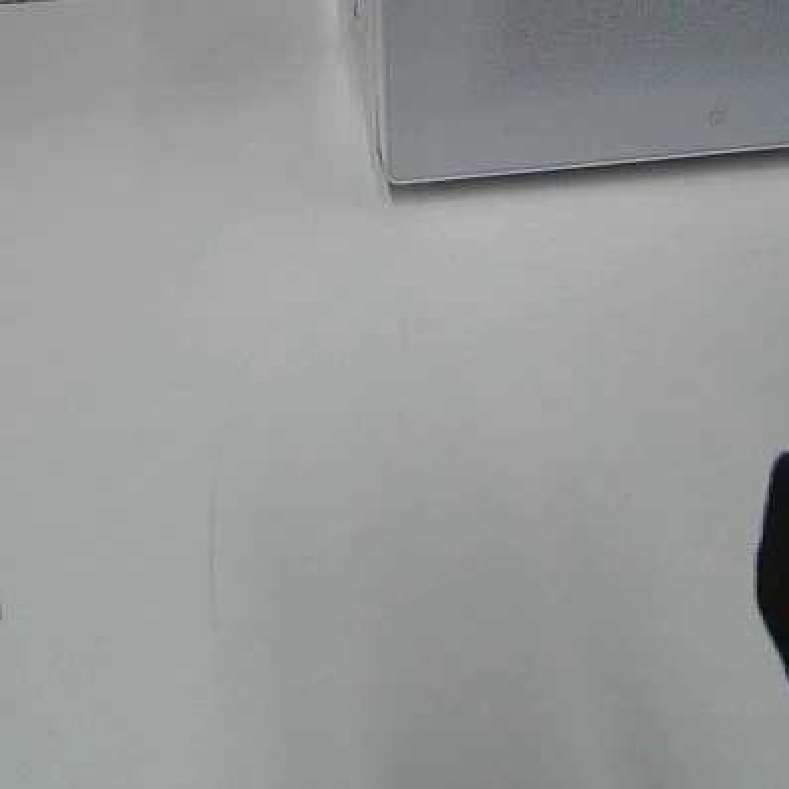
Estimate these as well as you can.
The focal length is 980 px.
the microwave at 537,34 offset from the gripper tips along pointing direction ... 38.5cm
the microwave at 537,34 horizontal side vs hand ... Right
